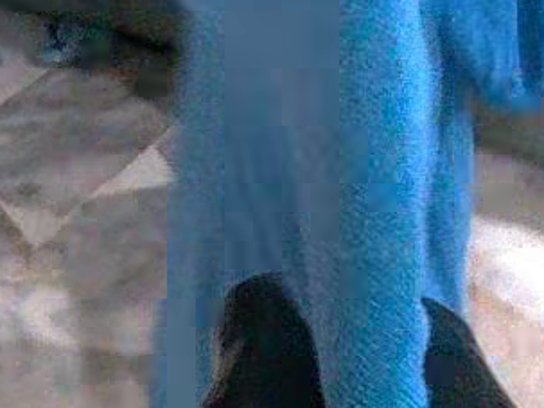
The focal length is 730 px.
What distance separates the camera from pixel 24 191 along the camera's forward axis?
45.29 inches

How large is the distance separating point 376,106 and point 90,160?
1156 mm

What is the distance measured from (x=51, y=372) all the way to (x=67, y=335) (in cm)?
5.7

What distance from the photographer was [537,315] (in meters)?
0.942

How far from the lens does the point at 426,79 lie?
0.220ft

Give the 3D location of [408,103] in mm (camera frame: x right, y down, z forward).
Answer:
(12, -9, 64)

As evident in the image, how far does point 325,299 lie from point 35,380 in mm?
946

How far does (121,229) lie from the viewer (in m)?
1.080

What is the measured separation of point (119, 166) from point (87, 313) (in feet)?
0.902

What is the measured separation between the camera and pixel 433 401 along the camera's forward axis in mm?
62

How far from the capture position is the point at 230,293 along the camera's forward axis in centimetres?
8.8

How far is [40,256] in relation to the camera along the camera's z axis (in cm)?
106.1

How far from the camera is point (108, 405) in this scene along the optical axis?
2.945ft

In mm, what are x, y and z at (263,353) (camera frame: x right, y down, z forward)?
(-1, 14, 69)

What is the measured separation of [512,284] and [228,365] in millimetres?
968

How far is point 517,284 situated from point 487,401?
96.9 cm

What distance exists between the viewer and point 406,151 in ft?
0.207

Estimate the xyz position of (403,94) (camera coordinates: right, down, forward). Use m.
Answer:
(0.011, -0.009, 0.064)

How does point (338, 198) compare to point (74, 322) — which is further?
point (74, 322)
